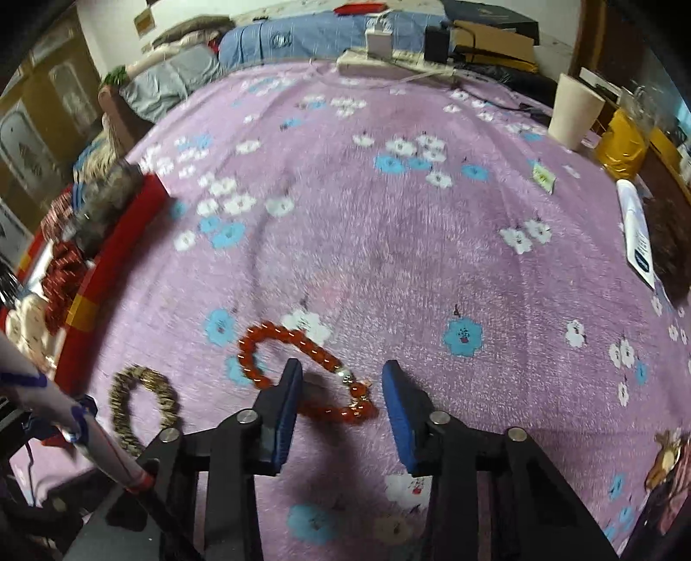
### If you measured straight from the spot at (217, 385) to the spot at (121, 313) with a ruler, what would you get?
11.2 cm.

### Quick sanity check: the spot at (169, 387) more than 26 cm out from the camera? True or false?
False.

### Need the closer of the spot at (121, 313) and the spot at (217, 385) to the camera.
The spot at (217, 385).

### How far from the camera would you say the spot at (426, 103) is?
25.8 cm.

